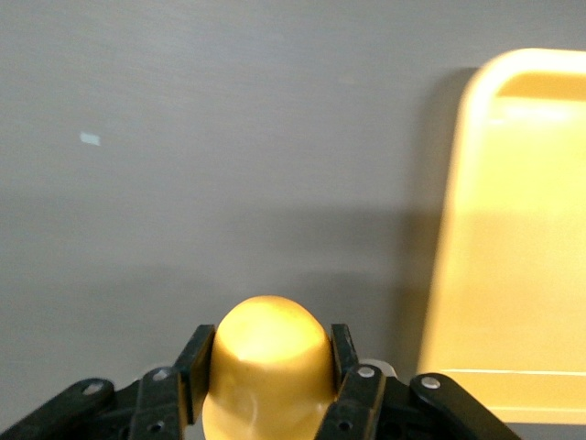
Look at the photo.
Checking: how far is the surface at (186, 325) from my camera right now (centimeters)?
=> 27.3 centimeters, roughly.
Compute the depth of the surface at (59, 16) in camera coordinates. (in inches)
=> Roughly 8.8 inches.
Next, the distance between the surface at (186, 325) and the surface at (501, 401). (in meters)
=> Best guess: 0.251 meters.
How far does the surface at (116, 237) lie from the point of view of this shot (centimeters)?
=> Approximately 25.6 centimeters.
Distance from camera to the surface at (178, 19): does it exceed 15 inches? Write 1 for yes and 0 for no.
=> 0
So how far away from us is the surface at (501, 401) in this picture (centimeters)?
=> 27.3 centimeters.
